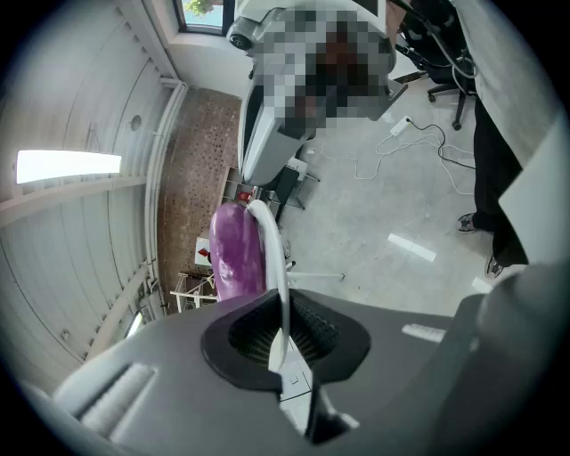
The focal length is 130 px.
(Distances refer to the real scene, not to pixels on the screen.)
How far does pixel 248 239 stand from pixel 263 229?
0.058 feet

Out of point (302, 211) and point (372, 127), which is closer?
point (372, 127)

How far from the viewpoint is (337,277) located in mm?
1157

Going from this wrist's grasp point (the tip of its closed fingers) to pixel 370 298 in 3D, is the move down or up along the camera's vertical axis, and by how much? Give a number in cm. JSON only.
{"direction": "down", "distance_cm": 52.6}

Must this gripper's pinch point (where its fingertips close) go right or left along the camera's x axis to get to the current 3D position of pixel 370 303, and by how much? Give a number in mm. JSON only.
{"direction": "right", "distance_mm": 685}

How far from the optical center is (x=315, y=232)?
5.709 feet

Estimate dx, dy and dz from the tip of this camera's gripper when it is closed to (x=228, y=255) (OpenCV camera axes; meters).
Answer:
(-0.057, -0.028, 0.003)

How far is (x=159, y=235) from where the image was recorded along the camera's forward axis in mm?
2245

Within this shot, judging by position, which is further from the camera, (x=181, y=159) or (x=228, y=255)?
(x=181, y=159)

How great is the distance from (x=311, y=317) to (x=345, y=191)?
1.562 m

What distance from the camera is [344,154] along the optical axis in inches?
59.40

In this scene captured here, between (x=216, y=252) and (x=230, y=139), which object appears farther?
(x=230, y=139)

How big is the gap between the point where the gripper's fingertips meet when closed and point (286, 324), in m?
0.030

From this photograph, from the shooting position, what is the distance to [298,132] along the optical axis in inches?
2.83

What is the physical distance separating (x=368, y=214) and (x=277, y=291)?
128.0 centimetres

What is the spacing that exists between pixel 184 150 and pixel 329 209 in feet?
8.952

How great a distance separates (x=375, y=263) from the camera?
95.4 cm

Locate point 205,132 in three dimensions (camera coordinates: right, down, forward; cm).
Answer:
(-147.6, -177.6, 200.1)

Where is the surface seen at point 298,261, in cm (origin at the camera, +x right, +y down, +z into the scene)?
(21.5, 51.0, 193.6)

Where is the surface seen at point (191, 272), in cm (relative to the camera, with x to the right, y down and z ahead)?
(-212.1, 104.3, 266.0)

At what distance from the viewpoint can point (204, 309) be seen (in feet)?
0.217

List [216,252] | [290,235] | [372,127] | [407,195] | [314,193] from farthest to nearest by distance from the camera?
[290,235]
[314,193]
[372,127]
[407,195]
[216,252]

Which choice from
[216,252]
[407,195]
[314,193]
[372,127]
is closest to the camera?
[216,252]

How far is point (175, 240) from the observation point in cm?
239.1

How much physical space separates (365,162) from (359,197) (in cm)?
39.6

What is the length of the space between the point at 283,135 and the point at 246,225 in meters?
0.082

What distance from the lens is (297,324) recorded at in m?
0.088
